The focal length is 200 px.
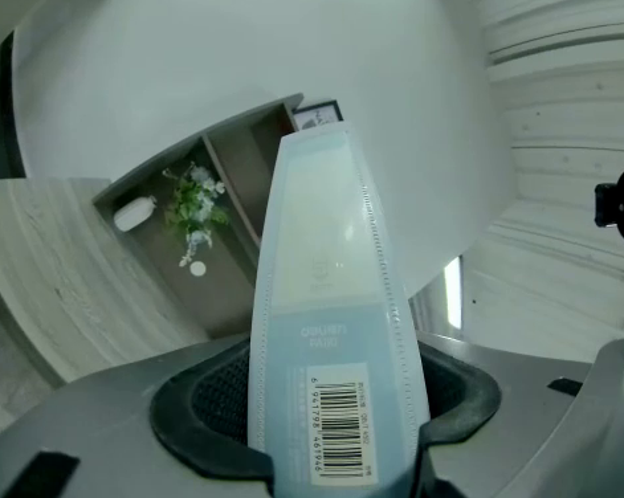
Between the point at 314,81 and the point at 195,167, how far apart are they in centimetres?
47.1

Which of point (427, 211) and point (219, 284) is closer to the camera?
point (219, 284)

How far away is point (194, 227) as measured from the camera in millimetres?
473

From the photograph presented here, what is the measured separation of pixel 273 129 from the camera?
55.1cm

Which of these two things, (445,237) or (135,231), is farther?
(445,237)

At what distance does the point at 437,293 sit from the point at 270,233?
10.855 ft

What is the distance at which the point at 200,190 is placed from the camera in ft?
1.483

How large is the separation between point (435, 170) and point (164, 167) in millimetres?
1047

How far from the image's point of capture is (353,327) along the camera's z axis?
89mm

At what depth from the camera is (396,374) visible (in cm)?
7.6

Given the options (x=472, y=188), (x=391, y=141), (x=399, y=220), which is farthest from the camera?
(x=472, y=188)

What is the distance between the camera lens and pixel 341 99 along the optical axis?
58.1 centimetres

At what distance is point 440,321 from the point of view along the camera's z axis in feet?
9.698

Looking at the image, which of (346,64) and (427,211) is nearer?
(346,64)

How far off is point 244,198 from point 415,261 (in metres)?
0.801

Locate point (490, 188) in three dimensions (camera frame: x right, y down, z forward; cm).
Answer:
(113.4, -36.8, 96.5)

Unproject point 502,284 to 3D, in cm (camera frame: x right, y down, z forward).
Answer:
(198.2, 40.7, 158.6)

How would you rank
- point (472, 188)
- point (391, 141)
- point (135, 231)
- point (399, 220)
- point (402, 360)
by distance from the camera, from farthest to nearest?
point (472, 188) → point (399, 220) → point (391, 141) → point (135, 231) → point (402, 360)

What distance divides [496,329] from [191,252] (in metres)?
3.138

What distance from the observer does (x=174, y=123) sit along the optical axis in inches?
17.99

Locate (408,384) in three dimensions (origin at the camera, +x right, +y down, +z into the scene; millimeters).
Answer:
(41, 59, 72)

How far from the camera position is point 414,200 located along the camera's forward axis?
0.794 meters

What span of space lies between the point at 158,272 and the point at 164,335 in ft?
0.711
